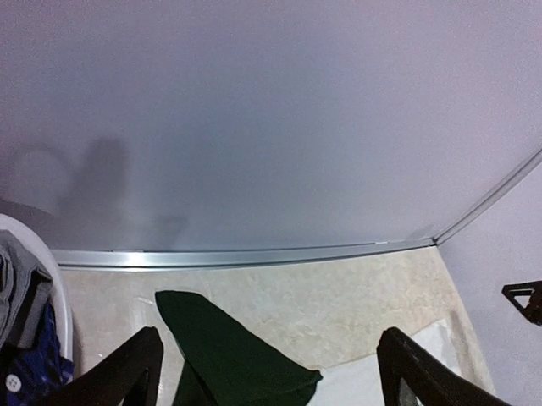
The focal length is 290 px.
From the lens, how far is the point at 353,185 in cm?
37.9

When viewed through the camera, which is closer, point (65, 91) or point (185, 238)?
point (65, 91)

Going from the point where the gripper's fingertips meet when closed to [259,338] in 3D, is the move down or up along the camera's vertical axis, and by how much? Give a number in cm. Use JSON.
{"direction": "down", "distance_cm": 13.4}

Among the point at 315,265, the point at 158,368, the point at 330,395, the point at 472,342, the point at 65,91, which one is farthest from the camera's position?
the point at 472,342

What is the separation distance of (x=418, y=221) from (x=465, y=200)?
14.5 centimetres

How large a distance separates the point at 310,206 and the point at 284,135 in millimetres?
149

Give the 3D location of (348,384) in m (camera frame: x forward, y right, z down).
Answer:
(0.364, 0.121, 0.282)

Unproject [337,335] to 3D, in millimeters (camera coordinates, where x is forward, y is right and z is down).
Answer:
(416, 109, 218)

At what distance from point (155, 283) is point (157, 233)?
67 mm

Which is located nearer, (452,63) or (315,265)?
(452,63)

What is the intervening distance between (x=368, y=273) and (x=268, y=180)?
334 millimetres

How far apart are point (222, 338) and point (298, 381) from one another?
12.5 centimetres

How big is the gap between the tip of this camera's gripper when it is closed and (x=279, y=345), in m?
0.32

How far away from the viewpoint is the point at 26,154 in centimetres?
19.2

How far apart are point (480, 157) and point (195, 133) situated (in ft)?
1.61

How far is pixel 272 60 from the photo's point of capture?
201mm

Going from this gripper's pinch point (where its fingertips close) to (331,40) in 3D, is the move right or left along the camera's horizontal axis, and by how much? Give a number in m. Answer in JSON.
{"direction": "right", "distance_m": 0.048}

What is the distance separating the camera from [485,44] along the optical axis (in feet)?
0.72

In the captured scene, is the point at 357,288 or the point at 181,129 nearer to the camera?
the point at 181,129

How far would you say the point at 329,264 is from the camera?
1.652 feet

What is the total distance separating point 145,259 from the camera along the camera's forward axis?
0.36 meters

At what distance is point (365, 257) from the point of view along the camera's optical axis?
0.56 m

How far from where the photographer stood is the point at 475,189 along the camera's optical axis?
550 mm

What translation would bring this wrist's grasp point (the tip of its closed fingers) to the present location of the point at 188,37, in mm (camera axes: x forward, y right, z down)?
(75, -55, -161)

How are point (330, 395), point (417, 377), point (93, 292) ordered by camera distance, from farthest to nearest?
point (330, 395)
point (93, 292)
point (417, 377)

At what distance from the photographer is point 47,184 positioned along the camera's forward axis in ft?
0.75

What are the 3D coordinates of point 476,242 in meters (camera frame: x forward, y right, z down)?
(0.658, 0.581, 0.121)
